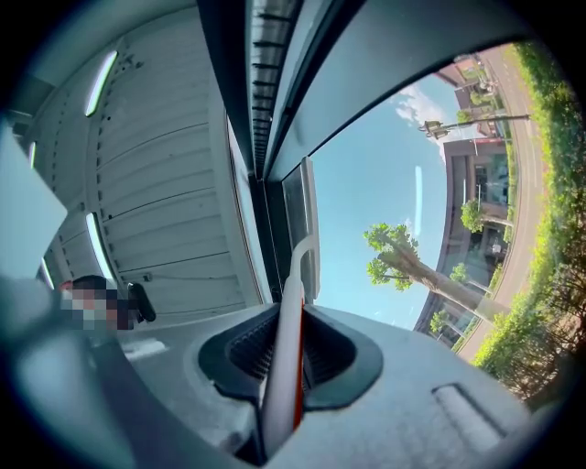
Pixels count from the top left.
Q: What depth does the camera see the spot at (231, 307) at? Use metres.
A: 1.57 meters.
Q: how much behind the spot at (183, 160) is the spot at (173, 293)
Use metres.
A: 0.26 meters.
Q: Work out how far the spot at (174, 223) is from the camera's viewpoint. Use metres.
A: 1.20 meters.
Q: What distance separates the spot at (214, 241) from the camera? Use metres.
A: 1.35 meters.
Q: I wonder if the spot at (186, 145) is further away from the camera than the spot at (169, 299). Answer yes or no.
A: No.
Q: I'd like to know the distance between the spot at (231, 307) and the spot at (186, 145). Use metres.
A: 1.92 meters.
